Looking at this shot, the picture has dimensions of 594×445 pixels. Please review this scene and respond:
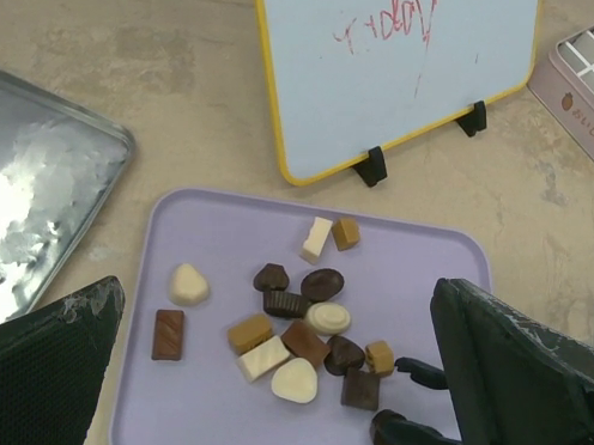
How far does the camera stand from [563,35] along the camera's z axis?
2.242 ft

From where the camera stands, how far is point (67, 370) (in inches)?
4.59

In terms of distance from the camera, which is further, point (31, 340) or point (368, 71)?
point (368, 71)

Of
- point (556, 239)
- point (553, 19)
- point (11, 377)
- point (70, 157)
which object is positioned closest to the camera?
point (11, 377)

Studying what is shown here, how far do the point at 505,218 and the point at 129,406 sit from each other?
1.272 feet

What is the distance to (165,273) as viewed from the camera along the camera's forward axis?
40.6 centimetres

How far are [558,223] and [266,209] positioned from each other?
0.317 meters

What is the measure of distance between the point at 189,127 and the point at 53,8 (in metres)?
0.178

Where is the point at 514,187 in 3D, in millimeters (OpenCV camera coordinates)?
(233, -38, 541)

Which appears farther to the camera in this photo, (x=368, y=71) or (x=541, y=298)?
(x=541, y=298)

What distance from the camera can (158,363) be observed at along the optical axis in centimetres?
37.8

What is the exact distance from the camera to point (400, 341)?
1.417 ft

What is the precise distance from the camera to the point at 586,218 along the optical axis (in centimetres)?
54.9

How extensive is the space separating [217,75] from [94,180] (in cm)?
16.1

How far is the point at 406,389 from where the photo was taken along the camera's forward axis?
0.416 metres

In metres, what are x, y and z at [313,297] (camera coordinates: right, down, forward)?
(0.013, 0.059, 0.414)

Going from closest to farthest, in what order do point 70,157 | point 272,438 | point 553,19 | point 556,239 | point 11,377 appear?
point 11,377
point 272,438
point 70,157
point 556,239
point 553,19

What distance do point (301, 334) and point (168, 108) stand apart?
0.779 feet

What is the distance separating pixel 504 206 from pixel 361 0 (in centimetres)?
26.2

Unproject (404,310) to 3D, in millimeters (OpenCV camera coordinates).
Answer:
(93, 76, 444)

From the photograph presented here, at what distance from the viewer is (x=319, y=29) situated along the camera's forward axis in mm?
390

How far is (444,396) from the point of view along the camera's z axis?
0.422 m
